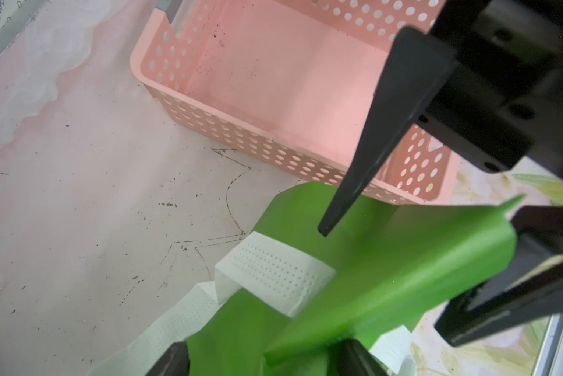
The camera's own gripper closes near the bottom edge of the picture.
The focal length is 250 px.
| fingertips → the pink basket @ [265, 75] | 298 mm |
